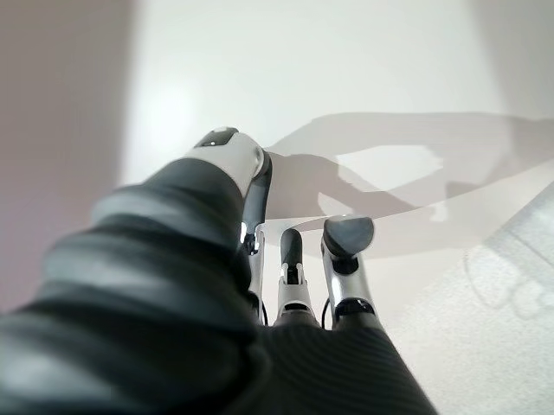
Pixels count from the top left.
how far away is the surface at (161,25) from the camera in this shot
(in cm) 16 cm
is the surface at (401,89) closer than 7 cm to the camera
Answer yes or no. No
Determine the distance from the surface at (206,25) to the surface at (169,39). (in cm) 2 cm
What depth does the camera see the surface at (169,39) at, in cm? 16 cm
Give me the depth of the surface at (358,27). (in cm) 15 cm
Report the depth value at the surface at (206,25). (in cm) 16 cm
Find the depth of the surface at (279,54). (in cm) 16 cm
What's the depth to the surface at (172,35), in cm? 16 cm
